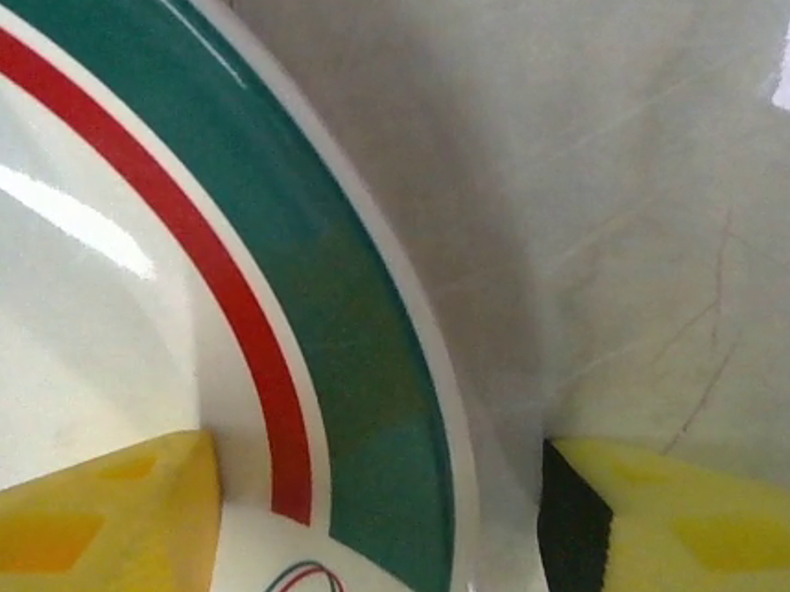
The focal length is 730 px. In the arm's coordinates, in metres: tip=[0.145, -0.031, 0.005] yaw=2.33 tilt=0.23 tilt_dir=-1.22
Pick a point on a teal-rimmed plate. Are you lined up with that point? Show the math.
Teal-rimmed plate: at (8, 209)
Going straight down, the gripper lands at: (379, 465)
Gap right in the image ≈ -0.041 m
Gap up in the image ≈ 0.036 m
Image right, in the arm's axes = (cos(yaw), sin(yaw)) = (cos(2.33), sin(2.33)) = (-0.688, 0.725)
Image up, in the arm's axes = (-sin(yaw), cos(yaw)) = (-0.725, -0.688)
Move = gap right × image right + gap up × image up = -0.041 × (-0.688, 0.725) + 0.036 × (-0.725, -0.688) = (0.002, -0.054) m
Target = tip + move = (0.145, -0.031) + (0.002, -0.054) = (0.147, -0.085) m
Length of the move = √(0.002² + (-0.054)²) = 0.054 m
Lined up (within 0.02 m)? 0.054 ≥ 0.02, so no
